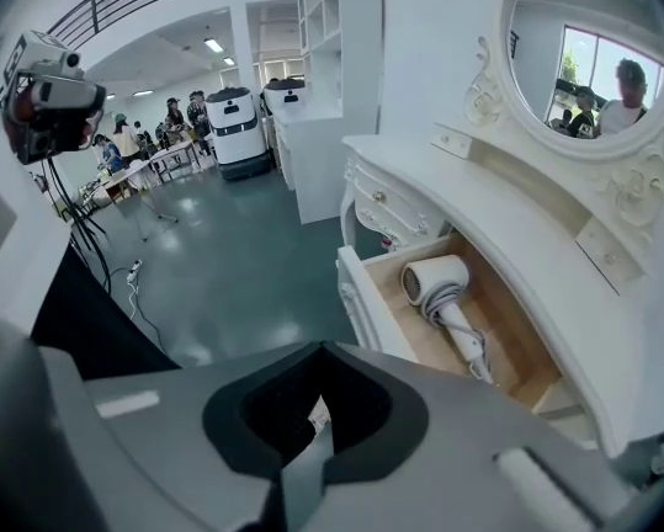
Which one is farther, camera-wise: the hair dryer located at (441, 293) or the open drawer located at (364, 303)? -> the hair dryer
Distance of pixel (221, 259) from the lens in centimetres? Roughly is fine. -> 129 cm
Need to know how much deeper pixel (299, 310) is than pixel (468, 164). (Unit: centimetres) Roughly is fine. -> 58 cm
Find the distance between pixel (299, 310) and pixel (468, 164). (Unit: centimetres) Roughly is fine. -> 100 cm
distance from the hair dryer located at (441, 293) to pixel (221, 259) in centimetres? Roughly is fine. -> 144 cm
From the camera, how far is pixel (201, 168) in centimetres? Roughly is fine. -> 258 cm
